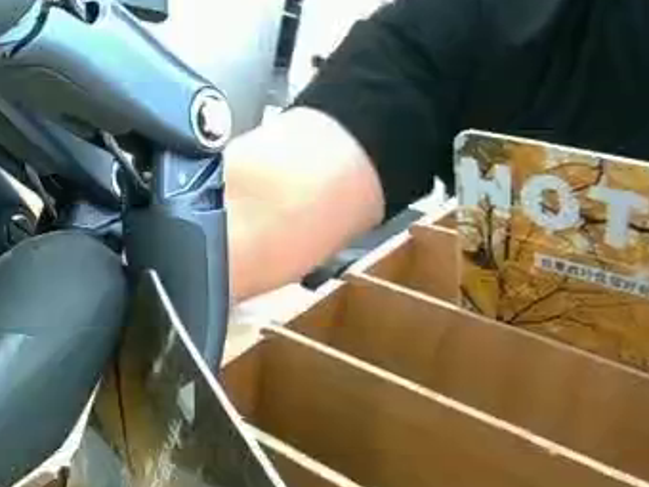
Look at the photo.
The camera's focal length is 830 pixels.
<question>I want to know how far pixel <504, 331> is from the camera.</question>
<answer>Around 167 millimeters</answer>
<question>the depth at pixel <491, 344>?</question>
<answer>Around 169 millimeters</answer>
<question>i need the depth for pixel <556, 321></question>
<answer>Around 164 millimeters</answer>
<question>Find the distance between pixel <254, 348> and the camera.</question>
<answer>Around 166 millimeters</answer>
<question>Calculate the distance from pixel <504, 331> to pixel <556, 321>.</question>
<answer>Around 9 millimeters</answer>
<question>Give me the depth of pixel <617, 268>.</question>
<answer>Around 151 millimeters</answer>
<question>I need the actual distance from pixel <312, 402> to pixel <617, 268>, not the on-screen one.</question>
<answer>Around 58 millimeters</answer>
